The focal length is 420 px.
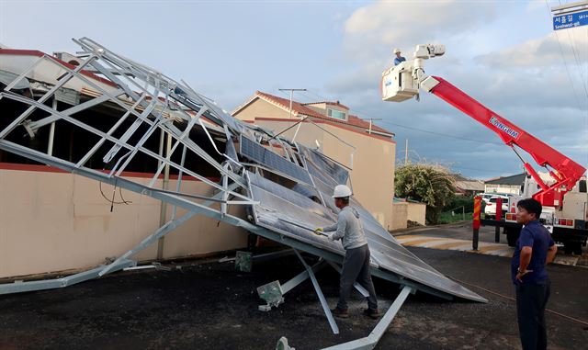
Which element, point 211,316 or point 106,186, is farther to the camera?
point 106,186

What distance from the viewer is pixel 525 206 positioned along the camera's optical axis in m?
4.19

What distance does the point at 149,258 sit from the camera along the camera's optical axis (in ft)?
26.8

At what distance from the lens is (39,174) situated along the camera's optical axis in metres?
6.44

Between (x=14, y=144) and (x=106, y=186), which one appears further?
(x=106, y=186)

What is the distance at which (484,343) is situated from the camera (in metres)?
4.86

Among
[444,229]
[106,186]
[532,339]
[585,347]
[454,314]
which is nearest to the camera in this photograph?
[532,339]

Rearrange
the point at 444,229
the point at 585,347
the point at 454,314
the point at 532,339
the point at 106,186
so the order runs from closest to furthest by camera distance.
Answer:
the point at 532,339 < the point at 585,347 < the point at 454,314 < the point at 106,186 < the point at 444,229

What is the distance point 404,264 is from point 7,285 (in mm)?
5705

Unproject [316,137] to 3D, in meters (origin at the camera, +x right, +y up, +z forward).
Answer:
(0.72, 1.21, 13.37)

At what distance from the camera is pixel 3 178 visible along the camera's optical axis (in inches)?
238

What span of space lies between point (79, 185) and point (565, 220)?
10695 millimetres

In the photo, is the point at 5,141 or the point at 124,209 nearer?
the point at 5,141

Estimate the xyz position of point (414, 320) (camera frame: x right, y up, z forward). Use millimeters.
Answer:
(1621, -1948, 5578)

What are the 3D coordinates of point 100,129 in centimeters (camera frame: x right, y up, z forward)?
(-419, 100, 901)

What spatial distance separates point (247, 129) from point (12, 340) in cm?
547

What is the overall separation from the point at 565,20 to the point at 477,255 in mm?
6157

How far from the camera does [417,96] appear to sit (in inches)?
382

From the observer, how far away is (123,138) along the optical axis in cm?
479

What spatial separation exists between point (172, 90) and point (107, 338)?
12.4ft

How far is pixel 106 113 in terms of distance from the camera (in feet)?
26.6

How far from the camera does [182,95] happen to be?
699 centimetres

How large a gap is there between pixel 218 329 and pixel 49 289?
276 cm
